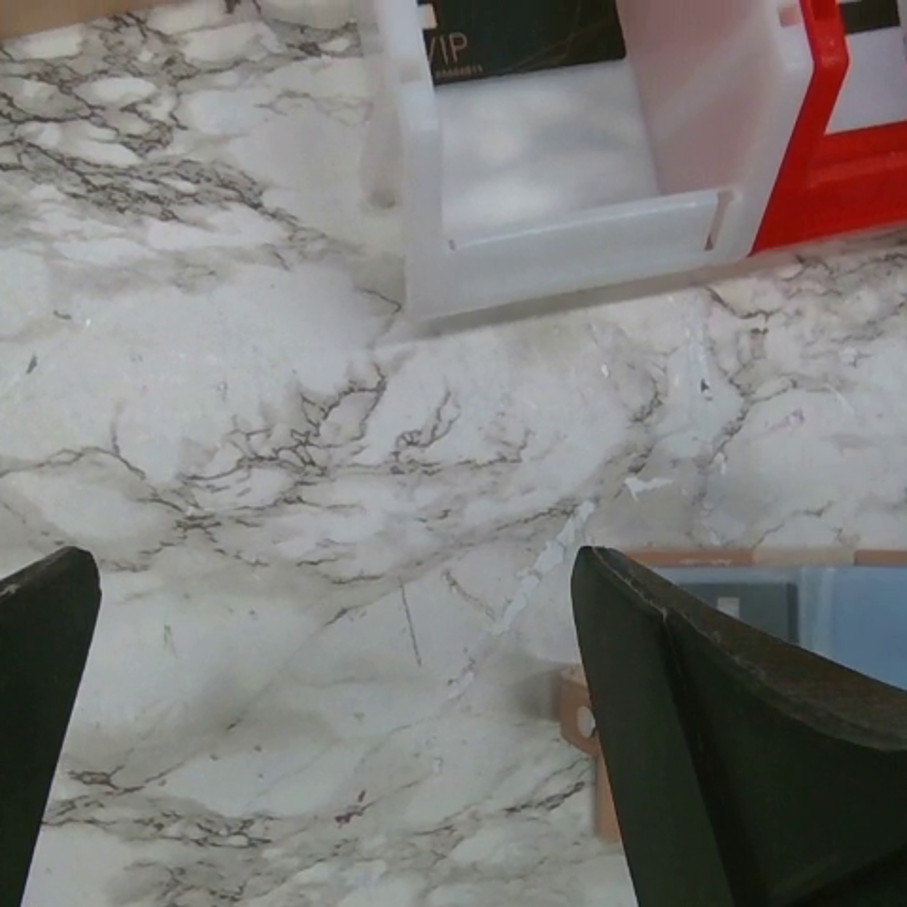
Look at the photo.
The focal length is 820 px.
remaining stroke from the jaw tips to the white bin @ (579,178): 191 mm.
the white bin lateral displacement from the gripper axis: Right: 82 mm.
remaining end effector advance to the dark VIP card @ (496,38): 228 mm.
the dark VIP card @ (496,38) left-right relation to gripper: Right.
